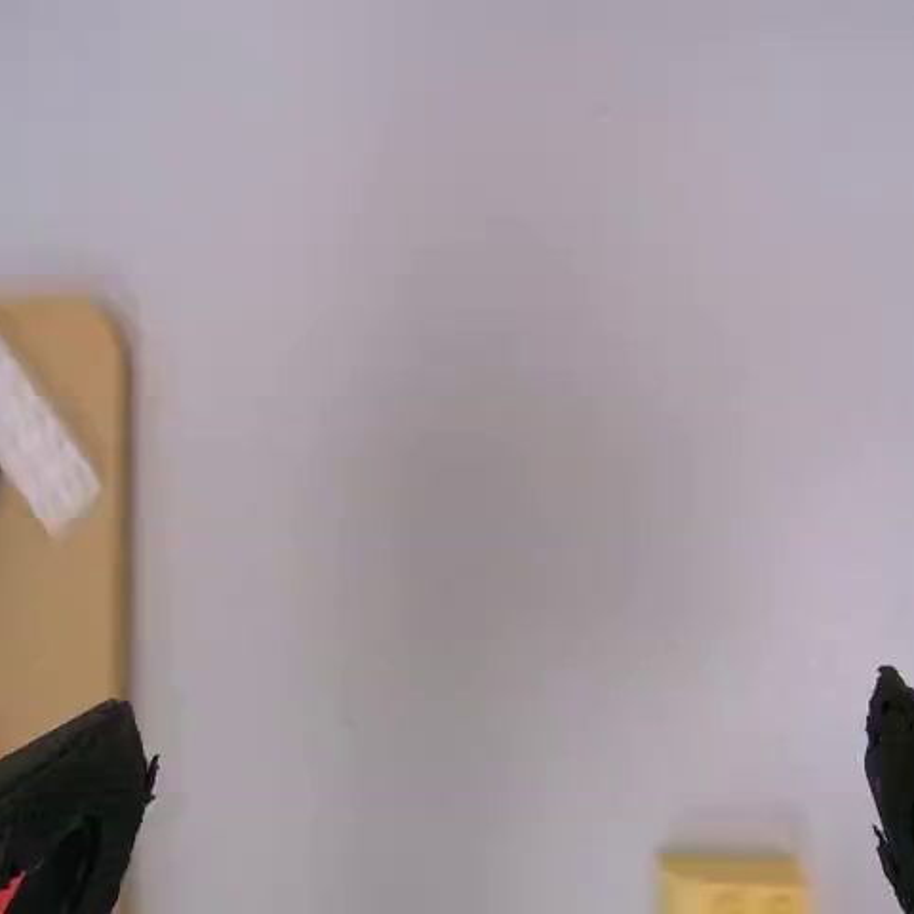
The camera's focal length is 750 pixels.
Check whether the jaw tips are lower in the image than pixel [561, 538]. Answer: Yes.
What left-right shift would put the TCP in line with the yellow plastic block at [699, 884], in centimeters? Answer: 6.5 centimeters right.
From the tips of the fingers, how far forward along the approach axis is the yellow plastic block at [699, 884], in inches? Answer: About 3.5 inches, forward only.
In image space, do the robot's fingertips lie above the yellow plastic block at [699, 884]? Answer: Yes.
